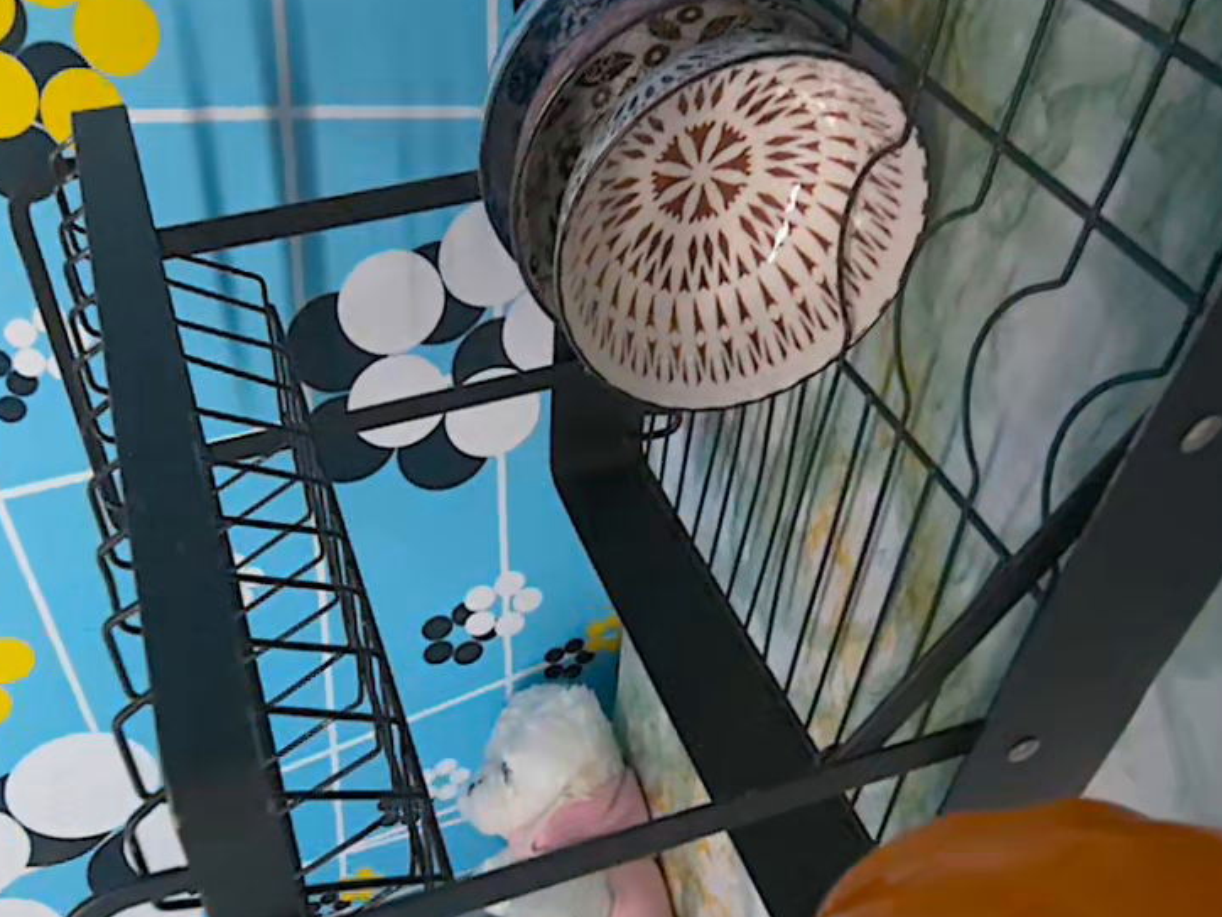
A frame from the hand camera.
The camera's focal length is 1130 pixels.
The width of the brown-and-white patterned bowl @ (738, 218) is 11 cm.
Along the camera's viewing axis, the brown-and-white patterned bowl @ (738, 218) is 35 cm out.
